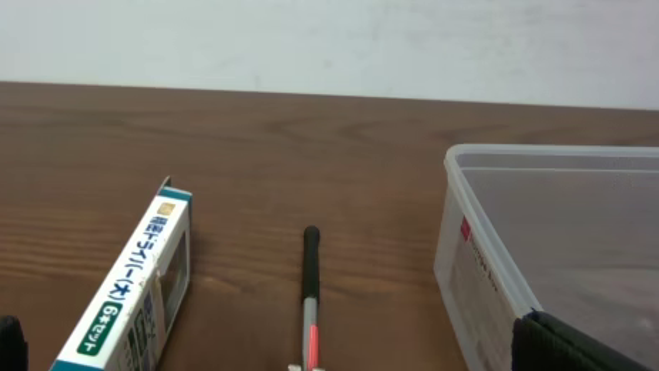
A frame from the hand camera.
How far does the hand have to reach forward to get level with the blue-and-white box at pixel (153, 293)?
11.7 centimetres.
Need the left-right offset of the blue-and-white box wrt the fingertips.
Left 6.7 centimetres.
